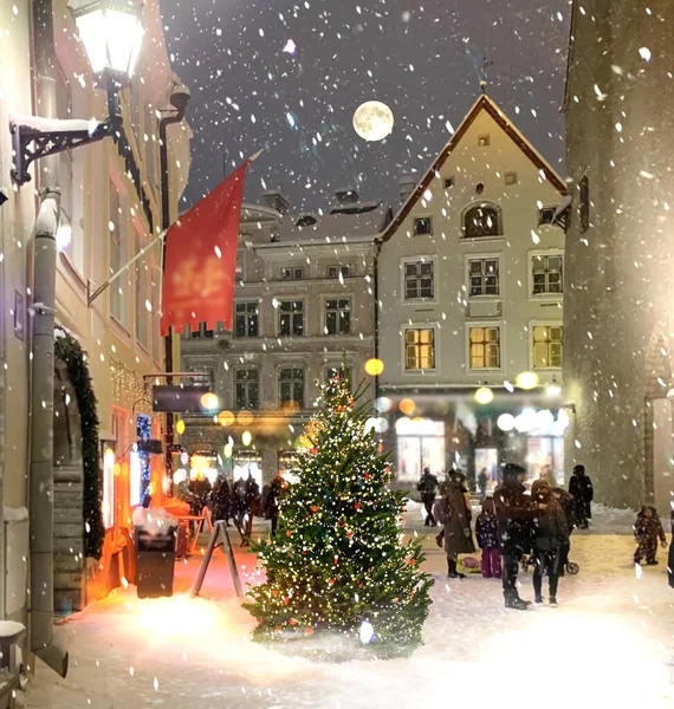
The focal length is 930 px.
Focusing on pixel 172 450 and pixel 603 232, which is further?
pixel 603 232

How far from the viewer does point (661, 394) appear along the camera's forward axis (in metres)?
23.9

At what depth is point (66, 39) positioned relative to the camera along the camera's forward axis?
35.3 ft

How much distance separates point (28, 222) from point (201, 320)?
4389 mm

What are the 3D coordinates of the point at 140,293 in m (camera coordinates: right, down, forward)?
(-3.98, -1.23, 18.80)

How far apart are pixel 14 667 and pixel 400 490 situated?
4405 millimetres

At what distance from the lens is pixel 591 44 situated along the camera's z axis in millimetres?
27906

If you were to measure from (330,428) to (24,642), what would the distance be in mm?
3274

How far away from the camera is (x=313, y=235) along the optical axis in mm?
41500

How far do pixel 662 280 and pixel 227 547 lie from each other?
14.9m

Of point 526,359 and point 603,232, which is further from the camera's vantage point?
point 526,359

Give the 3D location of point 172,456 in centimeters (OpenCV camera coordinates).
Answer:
(-416, 258, 2345)

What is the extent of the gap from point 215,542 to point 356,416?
15.3ft

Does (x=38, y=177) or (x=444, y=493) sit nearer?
(x=38, y=177)

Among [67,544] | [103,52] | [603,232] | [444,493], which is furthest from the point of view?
[603,232]

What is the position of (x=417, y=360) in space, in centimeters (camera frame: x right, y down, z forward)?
(340, 27, 3903)

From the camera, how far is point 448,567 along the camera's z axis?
48.3 ft

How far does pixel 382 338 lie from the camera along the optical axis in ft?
130

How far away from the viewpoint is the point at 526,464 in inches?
1469

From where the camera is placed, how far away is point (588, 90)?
28656 mm

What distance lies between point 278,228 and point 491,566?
99.0 ft

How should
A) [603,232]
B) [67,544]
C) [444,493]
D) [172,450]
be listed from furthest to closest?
1. [603,232]
2. [172,450]
3. [444,493]
4. [67,544]

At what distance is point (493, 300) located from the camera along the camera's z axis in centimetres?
3825
